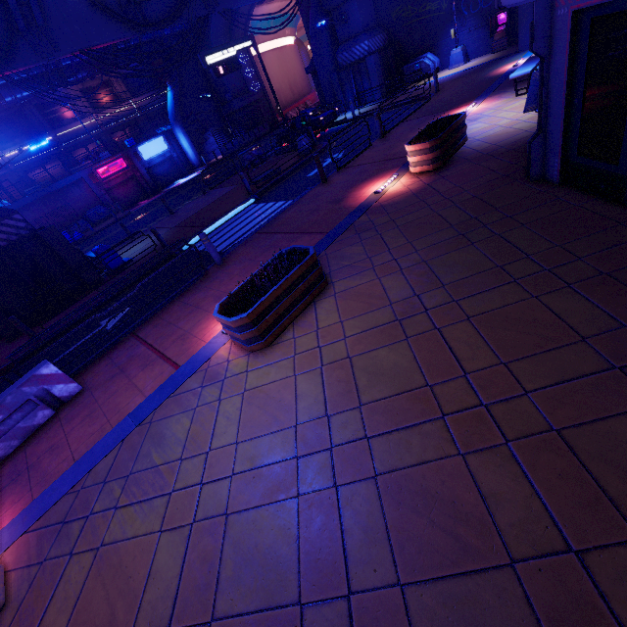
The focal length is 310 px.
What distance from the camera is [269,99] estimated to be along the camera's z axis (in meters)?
39.4

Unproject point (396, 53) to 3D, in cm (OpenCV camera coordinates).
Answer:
(626, -1967, 2370)

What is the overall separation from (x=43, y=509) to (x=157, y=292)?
7.08 meters

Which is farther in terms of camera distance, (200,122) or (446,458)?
(200,122)

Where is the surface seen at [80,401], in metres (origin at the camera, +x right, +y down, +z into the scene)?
(-4.97, 1.87, 6.69)

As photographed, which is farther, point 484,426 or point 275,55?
point 275,55

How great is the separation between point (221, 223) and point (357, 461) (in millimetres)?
12882

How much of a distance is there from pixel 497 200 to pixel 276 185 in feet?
38.6

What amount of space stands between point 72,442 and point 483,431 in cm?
669

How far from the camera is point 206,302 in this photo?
8078 millimetres

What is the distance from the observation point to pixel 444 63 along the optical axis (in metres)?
22.8

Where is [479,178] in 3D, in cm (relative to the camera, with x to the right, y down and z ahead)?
(399, -324, 754)

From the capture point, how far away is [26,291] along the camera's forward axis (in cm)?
1218

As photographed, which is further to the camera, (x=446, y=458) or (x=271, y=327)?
(x=271, y=327)

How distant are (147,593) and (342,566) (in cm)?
212

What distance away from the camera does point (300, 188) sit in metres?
13.8

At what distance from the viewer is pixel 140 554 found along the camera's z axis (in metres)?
3.60

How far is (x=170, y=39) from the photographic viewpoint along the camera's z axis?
1211 inches

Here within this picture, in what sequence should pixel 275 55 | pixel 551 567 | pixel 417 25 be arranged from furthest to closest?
pixel 275 55 → pixel 417 25 → pixel 551 567

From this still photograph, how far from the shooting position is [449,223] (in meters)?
6.50

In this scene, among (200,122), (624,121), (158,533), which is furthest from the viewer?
(200,122)

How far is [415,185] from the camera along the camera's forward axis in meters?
8.67

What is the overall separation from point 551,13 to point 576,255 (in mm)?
3883
